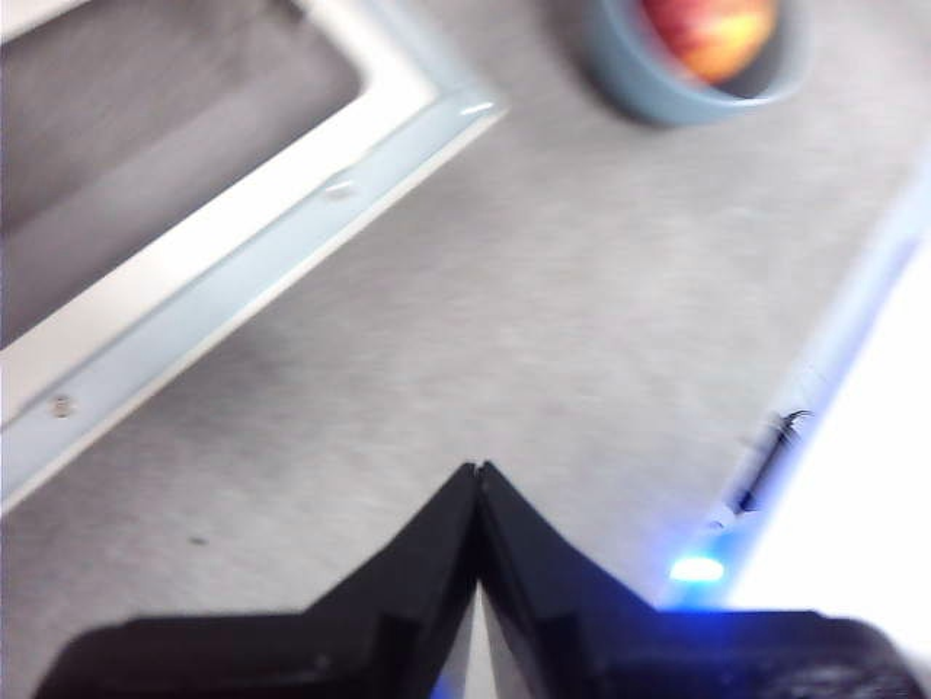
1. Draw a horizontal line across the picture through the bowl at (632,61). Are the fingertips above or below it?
below
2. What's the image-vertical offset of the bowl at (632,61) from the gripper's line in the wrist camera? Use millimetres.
91 millimeters up
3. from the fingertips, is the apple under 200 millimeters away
no
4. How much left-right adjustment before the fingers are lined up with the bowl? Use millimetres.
80 millimeters right
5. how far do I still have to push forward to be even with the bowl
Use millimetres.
258 millimeters
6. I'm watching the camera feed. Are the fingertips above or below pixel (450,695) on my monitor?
above
